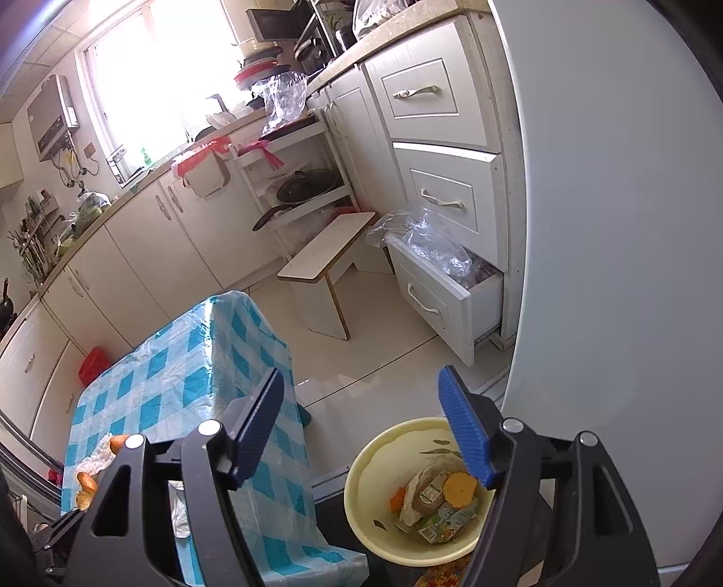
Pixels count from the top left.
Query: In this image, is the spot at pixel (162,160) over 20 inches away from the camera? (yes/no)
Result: yes
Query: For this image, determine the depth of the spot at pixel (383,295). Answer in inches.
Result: 39.4 inches
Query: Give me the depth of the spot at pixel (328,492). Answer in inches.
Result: 21.2 inches
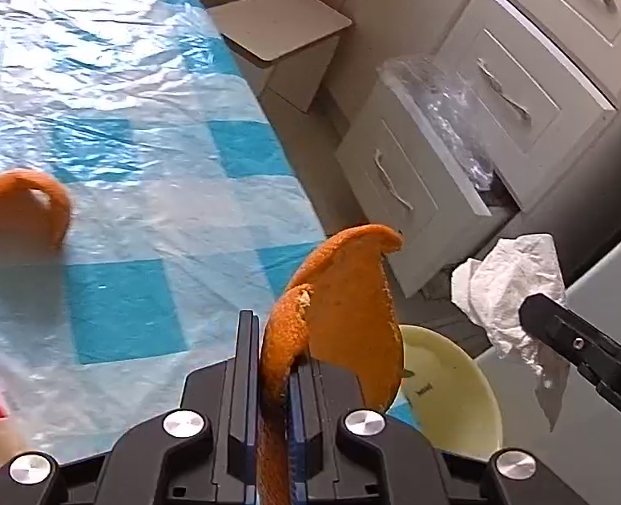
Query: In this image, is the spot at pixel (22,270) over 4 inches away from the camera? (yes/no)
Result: yes
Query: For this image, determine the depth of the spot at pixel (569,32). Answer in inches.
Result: 23.6 inches
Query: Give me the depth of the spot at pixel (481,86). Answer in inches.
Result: 29.8 inches
